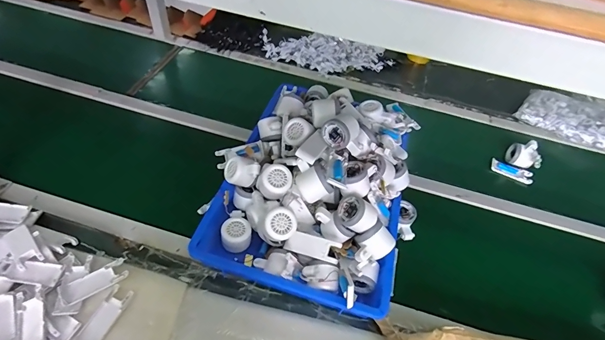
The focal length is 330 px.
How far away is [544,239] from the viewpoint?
29.82 inches

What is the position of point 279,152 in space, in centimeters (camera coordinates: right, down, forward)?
(-5.1, -3.9, 71.4)

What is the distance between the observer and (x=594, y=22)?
0.229m

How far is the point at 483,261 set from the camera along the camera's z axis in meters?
0.741

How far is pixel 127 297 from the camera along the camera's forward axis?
0.556m

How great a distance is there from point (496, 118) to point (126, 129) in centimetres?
112.3

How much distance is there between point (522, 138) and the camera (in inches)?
35.75

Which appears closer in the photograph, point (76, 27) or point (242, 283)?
point (242, 283)

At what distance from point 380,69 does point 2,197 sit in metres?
1.092

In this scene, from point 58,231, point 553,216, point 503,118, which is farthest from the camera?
point 503,118

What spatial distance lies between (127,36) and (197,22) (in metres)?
0.259

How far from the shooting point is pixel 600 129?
0.957 m

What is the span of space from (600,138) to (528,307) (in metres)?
0.595

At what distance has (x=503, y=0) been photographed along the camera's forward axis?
230 millimetres

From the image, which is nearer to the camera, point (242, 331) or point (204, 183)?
point (242, 331)

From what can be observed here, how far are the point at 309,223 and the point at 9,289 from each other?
20.70 inches

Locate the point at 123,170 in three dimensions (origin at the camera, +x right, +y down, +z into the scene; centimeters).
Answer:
(-55.1, 0.3, 99.6)

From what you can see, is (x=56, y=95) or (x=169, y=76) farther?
(x=169, y=76)

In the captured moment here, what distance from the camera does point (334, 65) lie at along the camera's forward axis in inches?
42.68

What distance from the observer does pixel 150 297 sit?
57.0 cm

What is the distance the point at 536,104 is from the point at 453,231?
1.833 ft

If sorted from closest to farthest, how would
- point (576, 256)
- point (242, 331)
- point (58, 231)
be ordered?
point (242, 331)
point (58, 231)
point (576, 256)

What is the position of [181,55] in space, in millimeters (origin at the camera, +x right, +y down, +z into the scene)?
(-414, -389, 1112)
